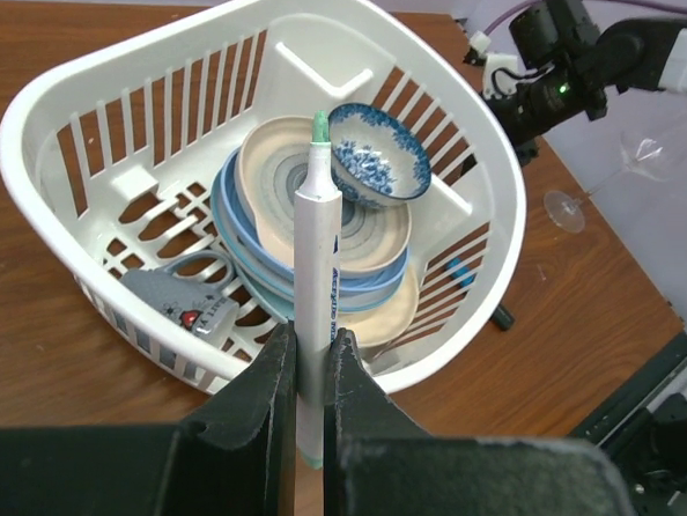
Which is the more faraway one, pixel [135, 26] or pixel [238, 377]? pixel [135, 26]
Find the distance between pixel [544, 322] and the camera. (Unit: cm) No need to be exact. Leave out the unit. 58
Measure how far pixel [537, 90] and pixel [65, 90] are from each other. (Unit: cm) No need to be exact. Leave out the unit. 45
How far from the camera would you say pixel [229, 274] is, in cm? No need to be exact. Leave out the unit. 38
